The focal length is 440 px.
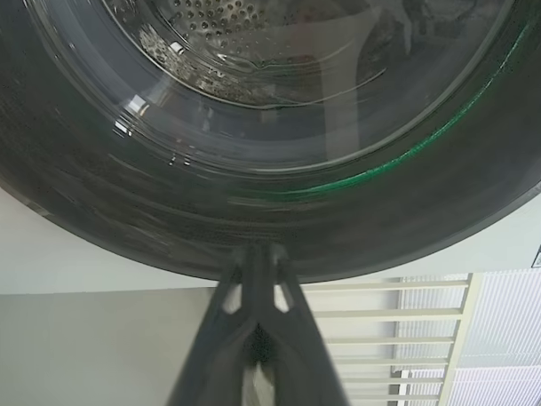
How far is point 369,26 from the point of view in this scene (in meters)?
0.302

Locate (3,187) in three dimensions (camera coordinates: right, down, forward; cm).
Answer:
(-19.8, -1.2, 31.4)

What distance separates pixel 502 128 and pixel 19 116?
32.2 centimetres

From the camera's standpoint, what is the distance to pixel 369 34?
0.304 m

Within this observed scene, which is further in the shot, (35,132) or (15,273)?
(15,273)

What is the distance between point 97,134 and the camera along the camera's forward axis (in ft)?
1.024

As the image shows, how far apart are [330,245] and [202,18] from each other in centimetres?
19.7

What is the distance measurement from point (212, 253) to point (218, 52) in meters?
0.157

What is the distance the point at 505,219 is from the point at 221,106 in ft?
0.840

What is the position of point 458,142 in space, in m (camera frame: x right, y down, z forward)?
(0.127, -0.041, 0.297)

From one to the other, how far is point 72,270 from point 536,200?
0.431 m

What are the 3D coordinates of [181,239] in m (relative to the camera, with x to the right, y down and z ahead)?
(-0.071, 0.029, 0.348)

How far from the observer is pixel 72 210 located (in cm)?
32.6

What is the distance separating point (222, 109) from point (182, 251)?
0.389 ft

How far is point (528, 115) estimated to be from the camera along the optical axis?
27.4 centimetres

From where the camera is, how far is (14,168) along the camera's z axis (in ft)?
0.990

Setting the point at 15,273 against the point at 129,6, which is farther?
the point at 15,273

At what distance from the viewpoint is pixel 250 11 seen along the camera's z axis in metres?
0.306

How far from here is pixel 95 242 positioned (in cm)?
34.4

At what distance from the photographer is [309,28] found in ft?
1.013

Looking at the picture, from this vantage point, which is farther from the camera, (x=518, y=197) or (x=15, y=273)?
(x=15, y=273)
